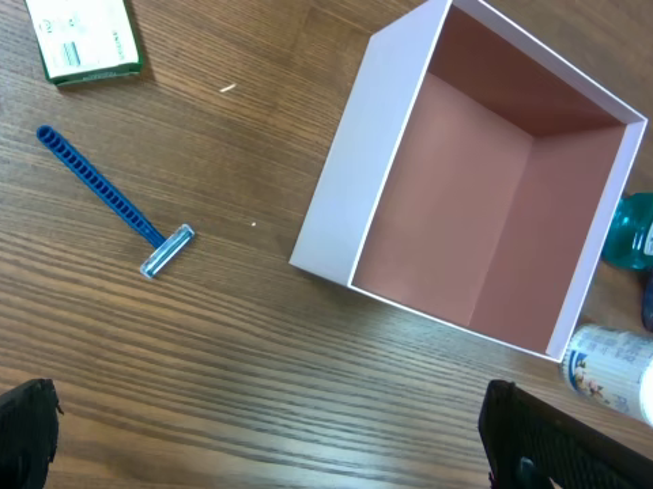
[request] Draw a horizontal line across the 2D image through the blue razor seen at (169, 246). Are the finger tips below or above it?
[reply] below
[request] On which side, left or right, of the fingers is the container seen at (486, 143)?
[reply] right
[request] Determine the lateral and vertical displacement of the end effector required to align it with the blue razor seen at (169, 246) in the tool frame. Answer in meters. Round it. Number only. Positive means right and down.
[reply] (-0.07, 0.06)
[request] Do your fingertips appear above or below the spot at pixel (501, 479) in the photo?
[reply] above
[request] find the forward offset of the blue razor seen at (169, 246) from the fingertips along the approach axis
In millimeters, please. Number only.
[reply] 196
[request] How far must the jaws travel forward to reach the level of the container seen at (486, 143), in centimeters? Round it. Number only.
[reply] 31
